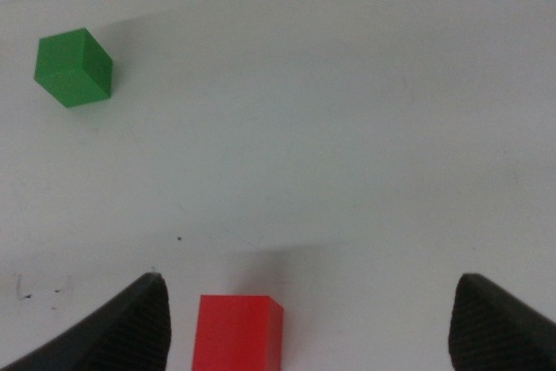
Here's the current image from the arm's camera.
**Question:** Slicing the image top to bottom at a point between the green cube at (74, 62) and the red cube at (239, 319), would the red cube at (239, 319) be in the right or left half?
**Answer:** right

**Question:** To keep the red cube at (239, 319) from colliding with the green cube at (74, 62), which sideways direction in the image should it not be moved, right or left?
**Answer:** left

